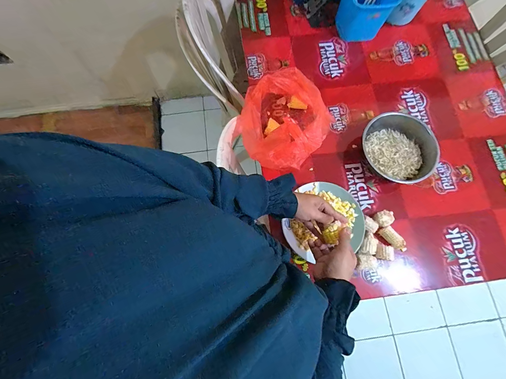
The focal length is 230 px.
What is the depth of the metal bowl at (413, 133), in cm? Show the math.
Opposite edges: (362, 148), (439, 148)
Real size ~ 21.8 cm
Apparent size = 439 - 362 = 77 px
Depth = focal length * real size / apparent size = 230 * 21.8 / 77 = 65.1 cm
